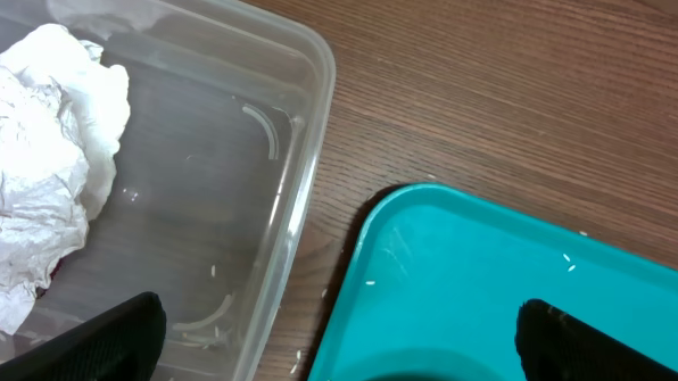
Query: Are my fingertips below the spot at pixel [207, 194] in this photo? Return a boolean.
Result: True
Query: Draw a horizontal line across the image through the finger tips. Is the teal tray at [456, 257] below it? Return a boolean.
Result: False
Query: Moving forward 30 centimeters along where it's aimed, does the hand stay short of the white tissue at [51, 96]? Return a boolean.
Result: False
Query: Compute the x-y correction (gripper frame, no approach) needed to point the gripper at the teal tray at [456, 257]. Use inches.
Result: 3.2 inches to the right, 3.5 inches down
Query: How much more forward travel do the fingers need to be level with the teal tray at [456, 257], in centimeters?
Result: Around 14.1 centimeters
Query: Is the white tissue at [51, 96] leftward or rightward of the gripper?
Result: Left
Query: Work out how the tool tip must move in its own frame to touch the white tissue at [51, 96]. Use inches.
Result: 5.8 inches to the left, 1.2 inches up, 4.5 inches forward
